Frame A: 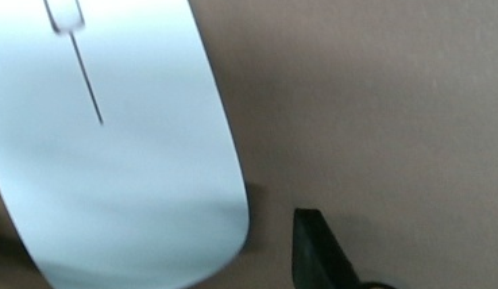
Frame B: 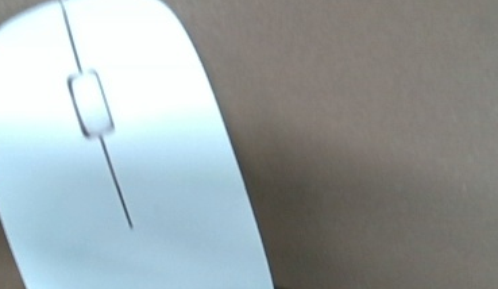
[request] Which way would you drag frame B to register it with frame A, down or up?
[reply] up
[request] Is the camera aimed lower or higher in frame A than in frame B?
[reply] lower
